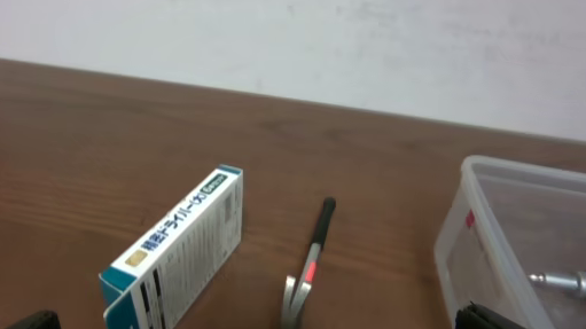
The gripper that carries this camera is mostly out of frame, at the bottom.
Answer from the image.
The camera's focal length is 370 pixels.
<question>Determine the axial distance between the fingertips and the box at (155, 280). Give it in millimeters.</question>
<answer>It's 105 mm.</answer>
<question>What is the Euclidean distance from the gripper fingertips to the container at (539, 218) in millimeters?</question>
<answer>Distance is 327 mm.</answer>
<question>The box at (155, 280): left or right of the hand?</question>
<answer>The box at (155, 280)? left.</answer>
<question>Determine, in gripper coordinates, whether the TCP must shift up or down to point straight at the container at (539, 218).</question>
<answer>Move down.</answer>
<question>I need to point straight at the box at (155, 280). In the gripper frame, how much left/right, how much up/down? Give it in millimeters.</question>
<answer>It's 68 mm to the left and 71 mm down.</answer>
